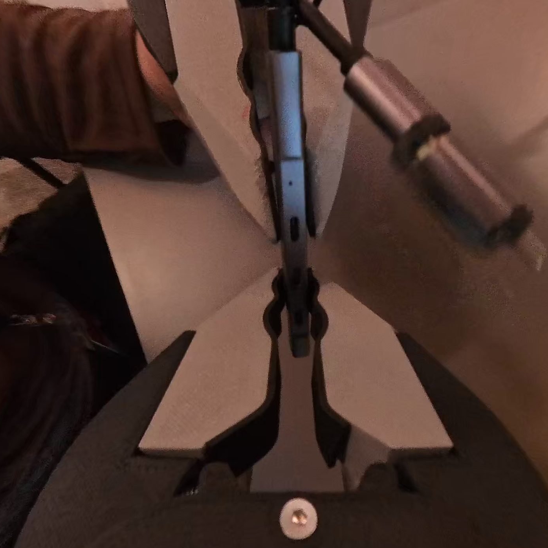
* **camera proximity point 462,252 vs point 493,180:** Point 493,180.
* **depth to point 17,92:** 249 millimetres.
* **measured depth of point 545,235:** 228 millimetres.
